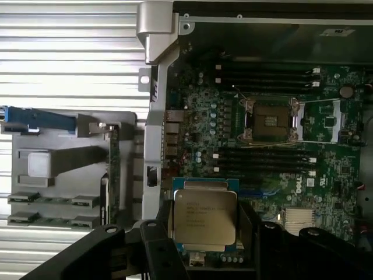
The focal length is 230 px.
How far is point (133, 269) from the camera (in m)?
0.098
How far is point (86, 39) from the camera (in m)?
0.395
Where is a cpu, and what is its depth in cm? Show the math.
Position in the image: (204, 217)
Edge pixels: (204, 251), (205, 179)
Apparent size = √((205 − 204)² + (251 − 179)²) = 72 px
Real size ≈ 4.3 cm
Depth = focal length × real size ÷ apparent size = 230 × 4.3 ÷ 72 = 13.7 cm
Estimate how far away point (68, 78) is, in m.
0.399
